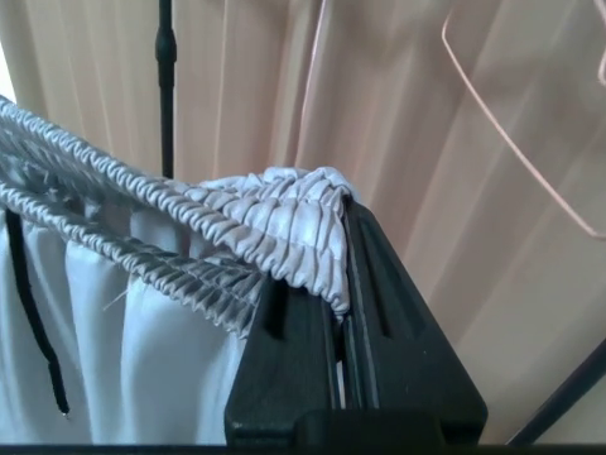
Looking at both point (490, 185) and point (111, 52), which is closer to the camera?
point (490, 185)

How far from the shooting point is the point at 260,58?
0.753 m

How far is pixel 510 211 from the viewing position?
0.668 metres

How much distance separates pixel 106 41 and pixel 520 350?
1105mm

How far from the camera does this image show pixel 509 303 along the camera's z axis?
0.744 m

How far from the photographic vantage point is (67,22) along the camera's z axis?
0.977m

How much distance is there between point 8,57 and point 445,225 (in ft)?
4.217

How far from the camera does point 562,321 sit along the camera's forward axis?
0.709m

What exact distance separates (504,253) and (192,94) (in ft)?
2.297

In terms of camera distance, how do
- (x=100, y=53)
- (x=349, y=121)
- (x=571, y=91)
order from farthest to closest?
(x=100, y=53)
(x=349, y=121)
(x=571, y=91)

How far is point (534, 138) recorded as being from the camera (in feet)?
1.964

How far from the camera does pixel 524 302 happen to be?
72.6 cm

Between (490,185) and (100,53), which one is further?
(100,53)

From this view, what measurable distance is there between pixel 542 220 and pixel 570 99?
0.616 feet

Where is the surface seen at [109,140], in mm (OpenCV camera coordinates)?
(-533, -238, 1127)

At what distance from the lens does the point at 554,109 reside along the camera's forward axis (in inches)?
22.33

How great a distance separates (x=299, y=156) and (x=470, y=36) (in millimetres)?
368

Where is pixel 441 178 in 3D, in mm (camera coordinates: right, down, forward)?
(237, -82, 701)

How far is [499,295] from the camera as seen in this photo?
0.745 meters

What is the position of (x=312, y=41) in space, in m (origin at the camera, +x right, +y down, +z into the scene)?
(0.018, -0.315, 0.695)

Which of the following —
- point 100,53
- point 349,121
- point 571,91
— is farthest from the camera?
point 100,53

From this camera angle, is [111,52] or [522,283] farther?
[111,52]

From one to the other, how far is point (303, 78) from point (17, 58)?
3.067 ft
